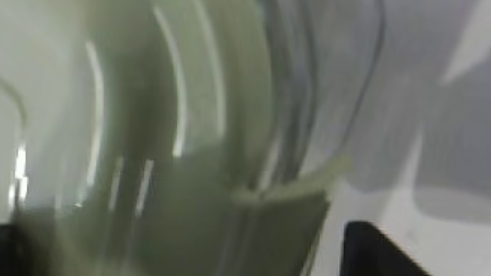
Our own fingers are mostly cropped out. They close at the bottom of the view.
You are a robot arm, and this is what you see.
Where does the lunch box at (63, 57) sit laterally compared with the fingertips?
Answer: Left 15 mm.
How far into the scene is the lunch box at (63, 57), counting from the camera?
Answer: 94 mm.
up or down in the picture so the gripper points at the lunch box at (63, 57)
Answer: Up.
